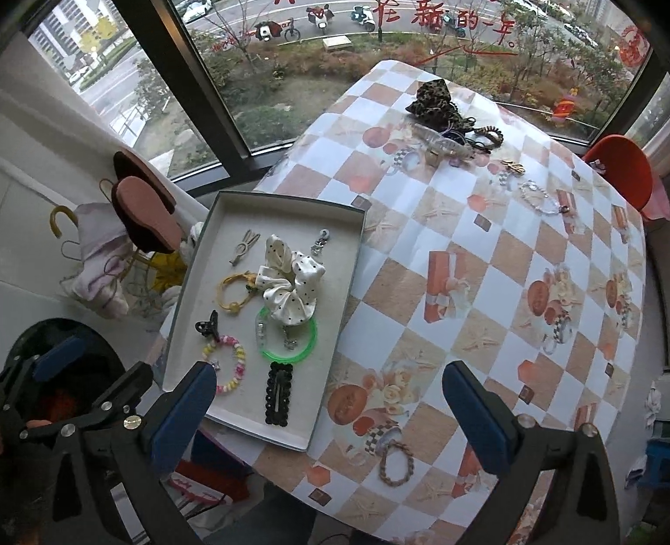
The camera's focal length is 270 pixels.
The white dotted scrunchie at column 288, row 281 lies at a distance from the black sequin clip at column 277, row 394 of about 5.3 inches.
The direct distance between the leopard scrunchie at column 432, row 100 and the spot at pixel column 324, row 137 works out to 7.9 inches.
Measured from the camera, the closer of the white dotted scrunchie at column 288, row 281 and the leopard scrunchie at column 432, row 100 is the white dotted scrunchie.
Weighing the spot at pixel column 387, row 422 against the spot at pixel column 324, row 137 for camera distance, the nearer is the spot at pixel column 387, row 422.
